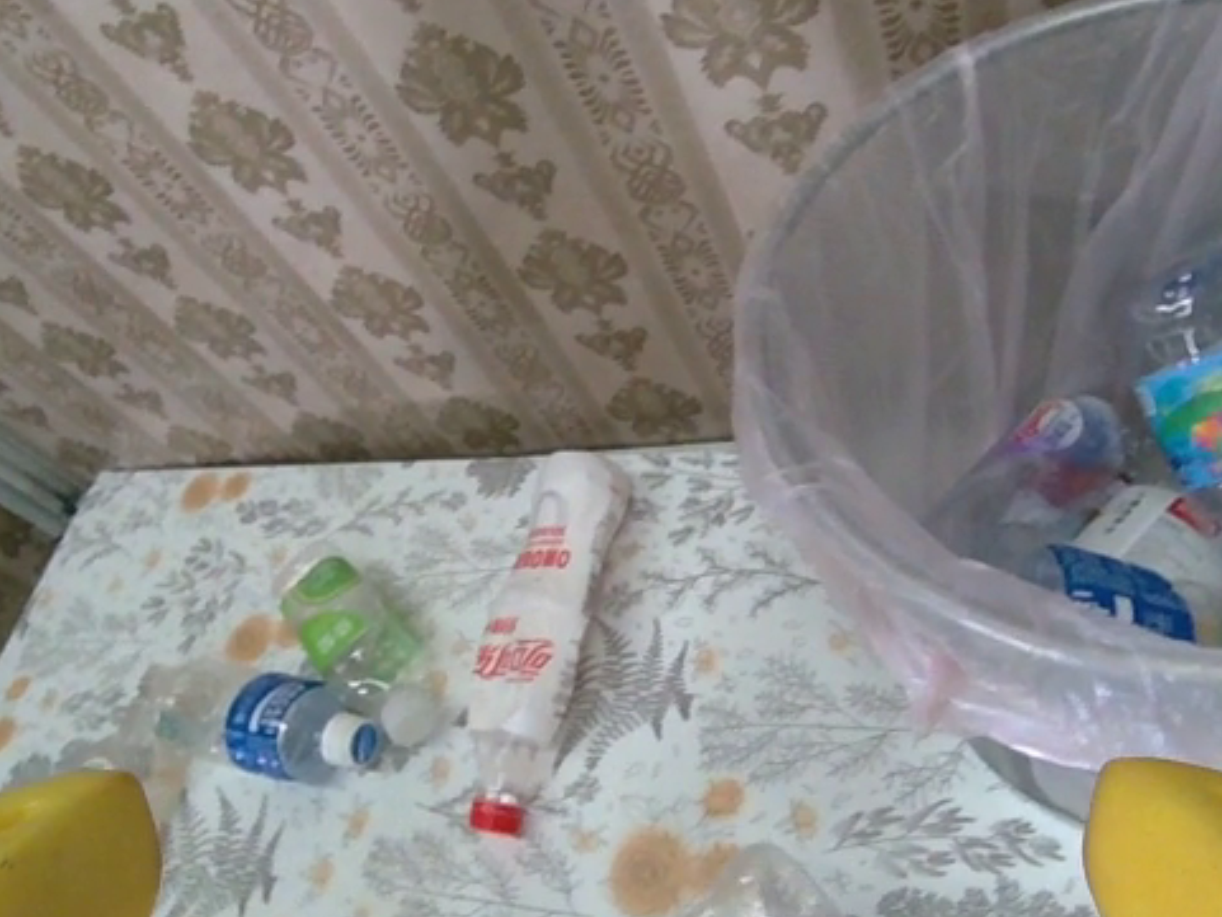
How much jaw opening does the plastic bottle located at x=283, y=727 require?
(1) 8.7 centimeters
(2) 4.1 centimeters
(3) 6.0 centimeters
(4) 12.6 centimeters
(3) 6.0 centimeters
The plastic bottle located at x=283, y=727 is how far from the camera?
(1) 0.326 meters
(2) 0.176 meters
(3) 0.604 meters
(3) 0.604 meters
